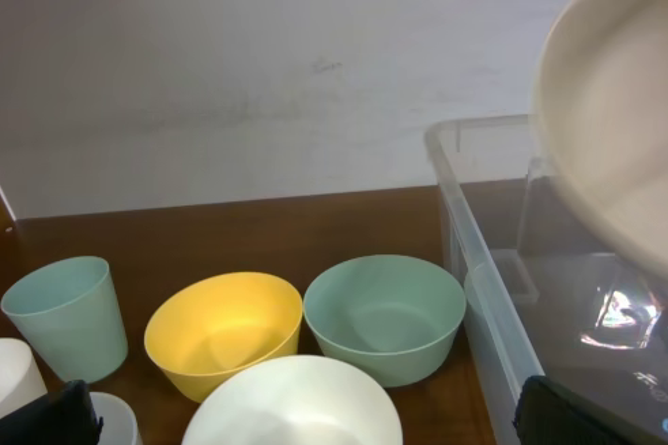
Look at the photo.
### If an outpainting tool extended the scene outward past the mint cup @ x=384, y=301, away from the pale green cup @ x=67, y=331, which border would grow, right or left? Format: JSON
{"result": "right"}

### Dragging a cursor across the photo from the right edge to the left edge, which would it pass first, the pale green cup @ x=67, y=331 or the mint cup @ x=384, y=301? Format: JSON
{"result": "the mint cup"}

